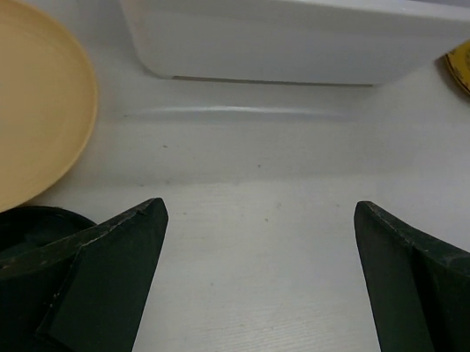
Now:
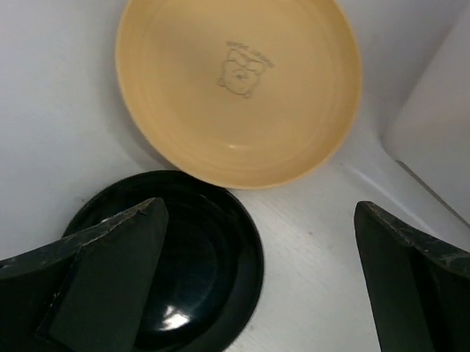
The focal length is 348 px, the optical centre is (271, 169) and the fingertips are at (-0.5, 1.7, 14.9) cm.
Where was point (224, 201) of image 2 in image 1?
[34, 215]
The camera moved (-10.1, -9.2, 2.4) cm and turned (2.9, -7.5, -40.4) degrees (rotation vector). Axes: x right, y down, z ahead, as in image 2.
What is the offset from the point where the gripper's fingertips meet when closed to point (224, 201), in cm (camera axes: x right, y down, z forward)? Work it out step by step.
In image 1: (34, 215)
Lens distortion: small
With the camera's turn undone = (34, 215) rotated by (-2.9, 7.5, 40.4) degrees = (112, 90)
Disparity in x = 112 - 224 = -112 px
Pixels from centre = 112 - 271 = -159 px
Depth = (focal length * move right - pixels from centre * move ahead) / disparity = (348 * (-10.1) - (-159) * 2.4) / (-112) = (-3514.8 - (-381.6)) / (-112) = -3133.2 / (-112) = 28.0 cm
Right of the camera = (x - centre x) * depth / focal length = (224 - 271) * 28.0 / 348 = -3.8 cm
Down from the camera = (y - centre y) * depth / focal length = (201 - 169) * 28.0 / 348 = 2.6 cm
Offset = (right, down, depth) - fingertips = (-3.8, 2.6, 28.0) - (-0.5, 1.7, 14.9) = (-3.3, 0.9, 13.1) cm
Between the fingers? no
